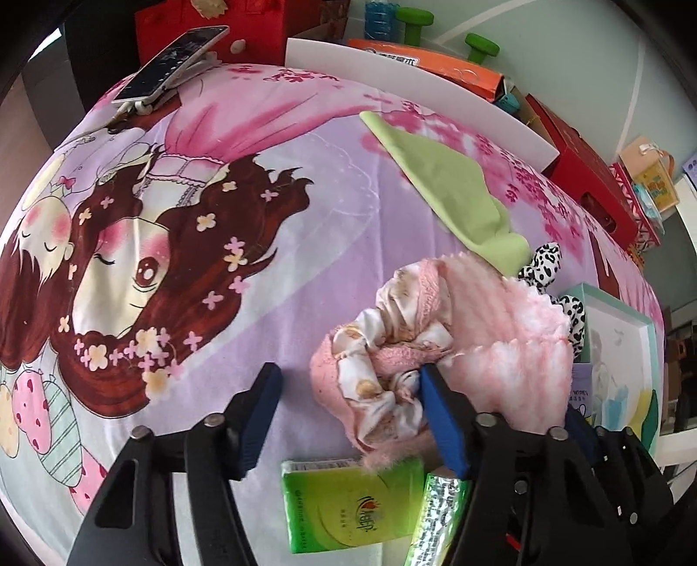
depth reading for the lime-green flat cloth at (453, 192):
196 mm
farther object (point (168, 318) | point (275, 242)):
point (275, 242)
point (411, 322) camera distance:
118 mm
distance point (429, 329) to the lime-green flat cloth at (453, 192):
138 mm
shallower of point (243, 173) and point (429, 329):
point (429, 329)
point (495, 205) depth value:
207 mm
point (381, 72) depth estimate:
243 mm
